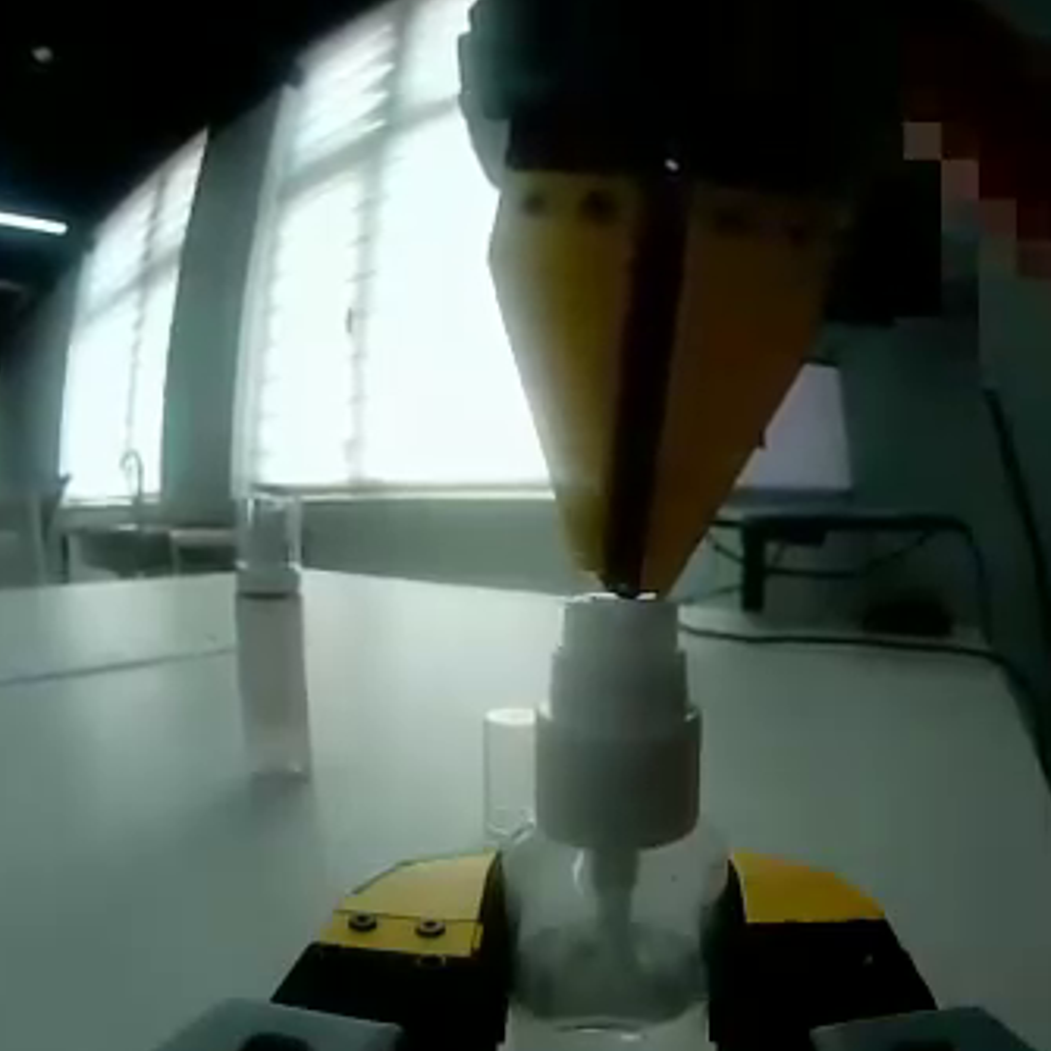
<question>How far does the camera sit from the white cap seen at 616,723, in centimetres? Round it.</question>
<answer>8 centimetres.</answer>
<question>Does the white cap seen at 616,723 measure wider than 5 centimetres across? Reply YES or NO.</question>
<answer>NO.</answer>
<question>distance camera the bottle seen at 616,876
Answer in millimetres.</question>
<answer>82 millimetres.</answer>
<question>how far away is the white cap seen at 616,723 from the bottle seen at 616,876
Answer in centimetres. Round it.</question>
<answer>2 centimetres.</answer>
